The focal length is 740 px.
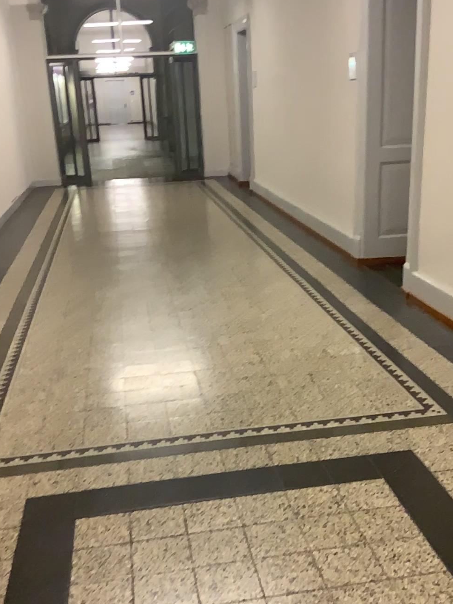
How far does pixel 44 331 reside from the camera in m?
4.91

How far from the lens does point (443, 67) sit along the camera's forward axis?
4563 millimetres

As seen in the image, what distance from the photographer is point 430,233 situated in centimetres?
488

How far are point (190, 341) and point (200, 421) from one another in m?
1.14

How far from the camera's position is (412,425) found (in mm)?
3339

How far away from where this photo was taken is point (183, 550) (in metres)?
2.50

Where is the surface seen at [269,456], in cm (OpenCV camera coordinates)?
(19, 66, 312)

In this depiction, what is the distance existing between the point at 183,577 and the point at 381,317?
2.87m

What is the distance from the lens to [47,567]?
2.44 metres

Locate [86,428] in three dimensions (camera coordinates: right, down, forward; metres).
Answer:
(-0.66, 0.60, 3.49)

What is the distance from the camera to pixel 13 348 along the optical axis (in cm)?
462

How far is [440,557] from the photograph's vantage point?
2.38 m

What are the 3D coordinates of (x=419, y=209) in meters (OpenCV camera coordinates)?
(1.28, -0.61, 4.92)

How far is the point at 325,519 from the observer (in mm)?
2636
